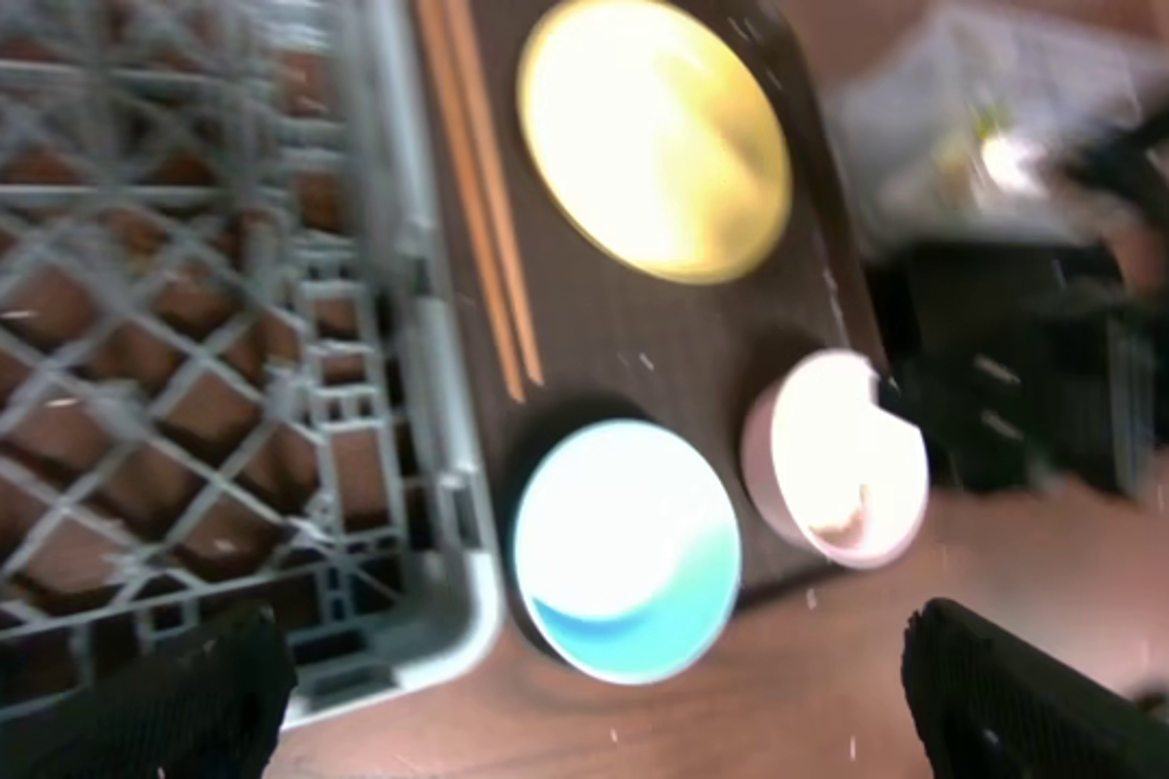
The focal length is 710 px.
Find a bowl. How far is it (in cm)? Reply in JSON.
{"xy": [628, 539], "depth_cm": 37.9}
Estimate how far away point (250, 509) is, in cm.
30.2
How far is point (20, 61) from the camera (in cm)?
29.4
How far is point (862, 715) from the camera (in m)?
0.435
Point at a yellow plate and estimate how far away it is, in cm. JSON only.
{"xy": [648, 115], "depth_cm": 44.4}
